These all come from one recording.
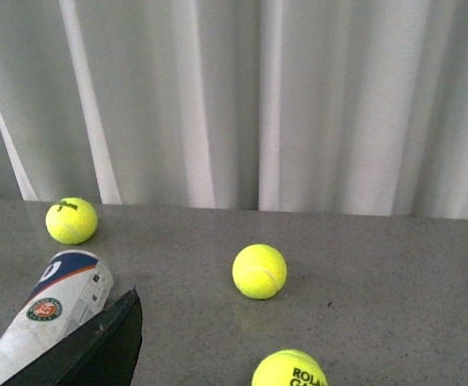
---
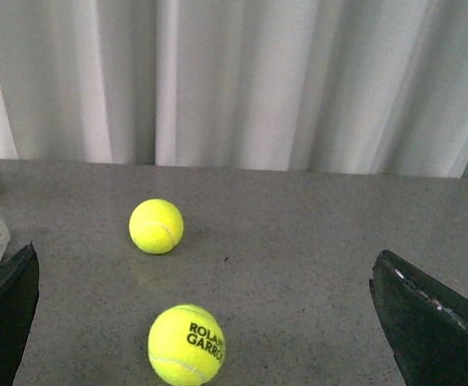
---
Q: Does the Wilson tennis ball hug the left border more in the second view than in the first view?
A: yes
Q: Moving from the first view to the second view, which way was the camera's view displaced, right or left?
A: right
